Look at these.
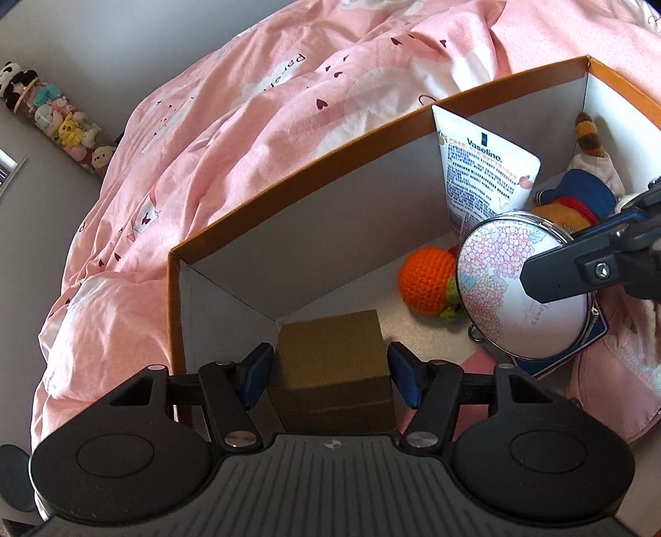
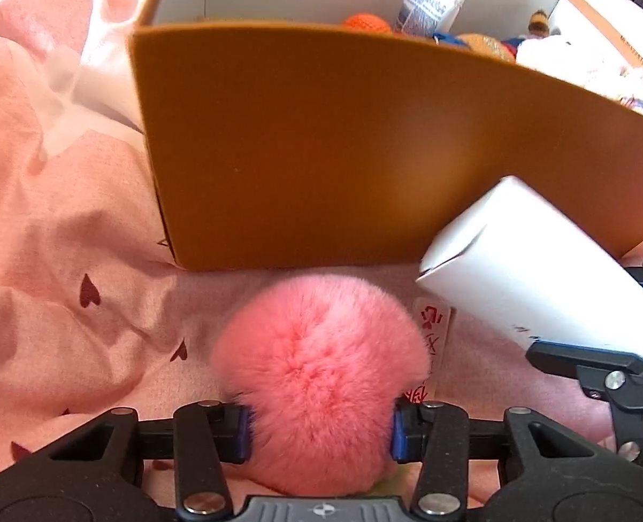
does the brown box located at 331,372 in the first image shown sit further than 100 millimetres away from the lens Yes.
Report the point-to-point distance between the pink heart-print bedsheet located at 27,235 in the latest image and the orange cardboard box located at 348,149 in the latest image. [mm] roughly 135 millimetres
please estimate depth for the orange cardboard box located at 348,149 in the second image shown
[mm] Around 124 millimetres.
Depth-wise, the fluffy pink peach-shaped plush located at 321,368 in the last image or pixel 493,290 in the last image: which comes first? The fluffy pink peach-shaped plush located at 321,368 in the last image is closer.
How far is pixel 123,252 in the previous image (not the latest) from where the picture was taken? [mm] About 401 millimetres from the camera.
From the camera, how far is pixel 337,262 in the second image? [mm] It's roughly 185 millimetres from the lens.
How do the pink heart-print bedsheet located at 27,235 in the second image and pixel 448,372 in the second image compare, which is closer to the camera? Closer: the pink heart-print bedsheet located at 27,235 in the second image
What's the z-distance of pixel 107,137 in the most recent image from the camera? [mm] I'd estimate 180 millimetres.
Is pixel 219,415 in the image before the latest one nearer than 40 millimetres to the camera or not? No.
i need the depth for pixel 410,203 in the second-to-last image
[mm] Roughly 179 millimetres from the viewpoint.
